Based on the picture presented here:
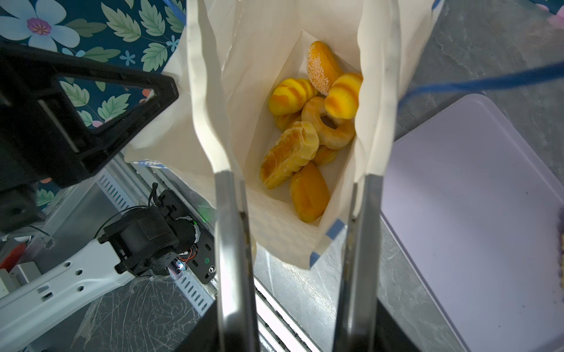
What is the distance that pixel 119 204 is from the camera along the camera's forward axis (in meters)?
0.45

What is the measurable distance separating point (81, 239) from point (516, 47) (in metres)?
0.99

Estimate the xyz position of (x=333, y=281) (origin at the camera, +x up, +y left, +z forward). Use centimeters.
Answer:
(-19.6, -7.2, 37.0)

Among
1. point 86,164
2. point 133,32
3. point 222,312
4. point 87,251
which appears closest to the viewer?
point 222,312

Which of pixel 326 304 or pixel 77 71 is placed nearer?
pixel 77 71

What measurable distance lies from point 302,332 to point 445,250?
0.29m

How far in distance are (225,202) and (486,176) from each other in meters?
0.46

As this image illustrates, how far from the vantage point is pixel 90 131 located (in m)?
0.12

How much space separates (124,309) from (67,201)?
0.28 m

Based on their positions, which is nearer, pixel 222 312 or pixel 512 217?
pixel 222 312

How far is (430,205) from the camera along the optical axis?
357mm

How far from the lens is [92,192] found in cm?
46.8

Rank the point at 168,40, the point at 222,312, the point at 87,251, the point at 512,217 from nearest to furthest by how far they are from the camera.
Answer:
the point at 222,312, the point at 87,251, the point at 512,217, the point at 168,40

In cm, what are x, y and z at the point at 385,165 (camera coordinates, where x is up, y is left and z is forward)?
(0.1, -3.1, 6.8)

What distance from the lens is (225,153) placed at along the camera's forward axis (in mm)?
69

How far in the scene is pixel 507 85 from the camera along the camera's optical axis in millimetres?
364

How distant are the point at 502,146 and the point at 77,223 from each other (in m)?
0.90

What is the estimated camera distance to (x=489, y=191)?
1.134 feet

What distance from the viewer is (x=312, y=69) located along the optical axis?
0.33m

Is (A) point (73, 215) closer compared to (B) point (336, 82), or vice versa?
(B) point (336, 82)

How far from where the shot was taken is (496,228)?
0.34 m

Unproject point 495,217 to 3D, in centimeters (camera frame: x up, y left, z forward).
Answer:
(-7.7, -34.5, 34.0)

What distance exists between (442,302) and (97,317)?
2.241 feet
